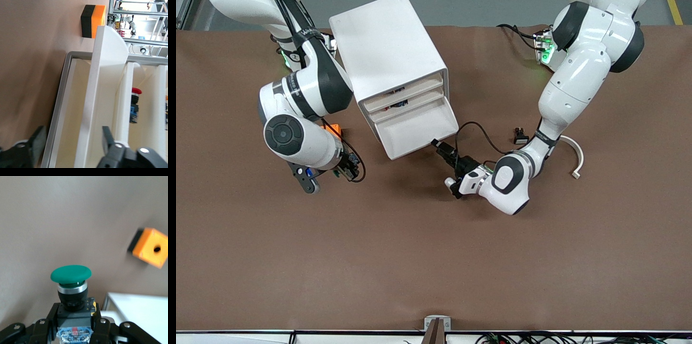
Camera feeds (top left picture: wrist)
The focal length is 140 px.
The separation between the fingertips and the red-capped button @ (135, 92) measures 0.197 m.
